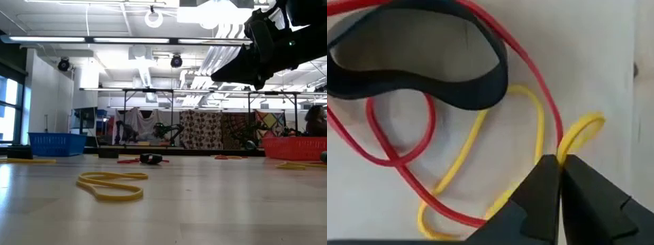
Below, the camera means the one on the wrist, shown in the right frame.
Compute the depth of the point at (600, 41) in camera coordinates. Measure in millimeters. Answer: approx. 122 millimetres
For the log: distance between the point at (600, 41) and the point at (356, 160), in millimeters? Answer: approx. 97 millimetres
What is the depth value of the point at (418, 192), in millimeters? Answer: approx. 130 millimetres
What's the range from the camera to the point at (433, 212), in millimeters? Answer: approx. 138 millimetres
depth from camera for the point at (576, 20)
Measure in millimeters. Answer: approx. 118 millimetres
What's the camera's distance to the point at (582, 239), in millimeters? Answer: approx. 76 millimetres
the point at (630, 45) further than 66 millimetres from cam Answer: yes
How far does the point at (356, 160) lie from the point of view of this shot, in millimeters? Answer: approx. 124 millimetres
